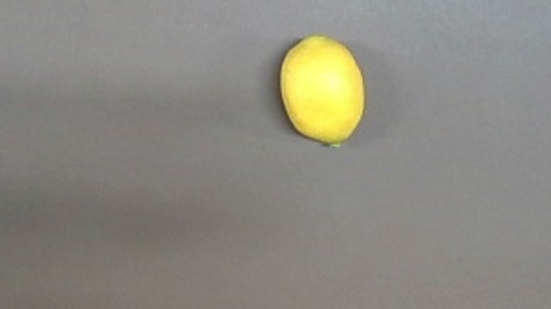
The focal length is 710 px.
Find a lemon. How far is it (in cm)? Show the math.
Location: (323, 94)
Edge pixels: (322, 35), (322, 141)
Size in pixels = 141 − 35 = 106 px
True size ≈ 8.2 cm
Depth = focal length × true size ÷ size in pixels = 710 × 8.2 ÷ 106 = 54.9 cm
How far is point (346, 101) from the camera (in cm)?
53.7
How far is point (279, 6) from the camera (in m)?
0.569
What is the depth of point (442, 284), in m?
0.603
